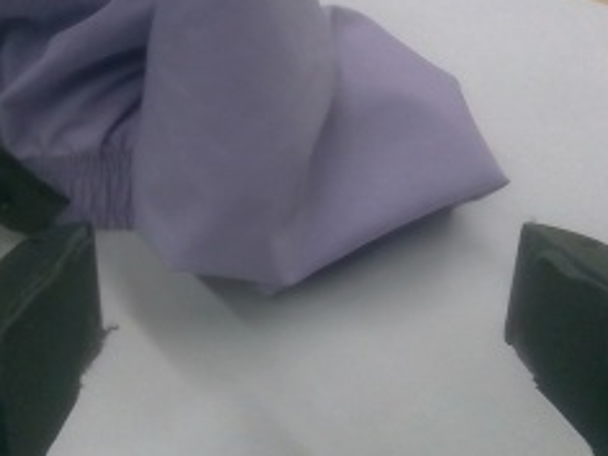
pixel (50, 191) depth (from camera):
0.198m.
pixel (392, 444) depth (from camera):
0.164m.
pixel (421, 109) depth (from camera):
0.198m.
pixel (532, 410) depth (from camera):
0.174m.
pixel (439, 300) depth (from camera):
0.202m.
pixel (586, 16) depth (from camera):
0.365m.
